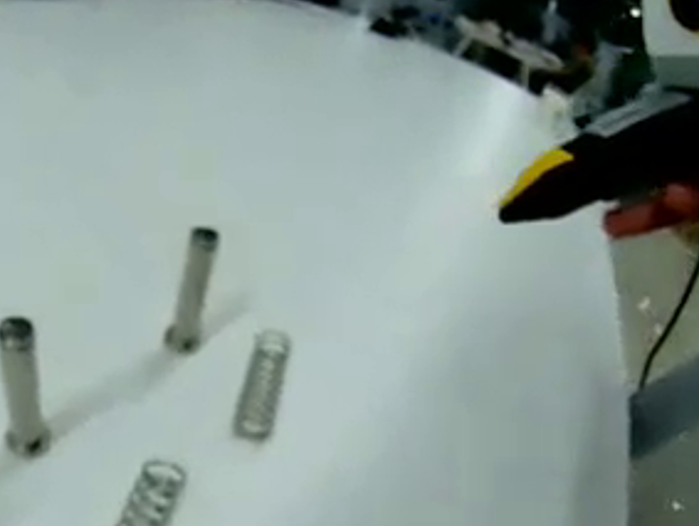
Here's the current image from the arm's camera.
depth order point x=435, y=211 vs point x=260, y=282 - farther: point x=435, y=211
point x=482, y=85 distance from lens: 1.259 meters
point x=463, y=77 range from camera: 1.223 meters
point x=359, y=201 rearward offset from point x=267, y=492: 0.226 meters
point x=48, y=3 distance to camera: 0.755 meters
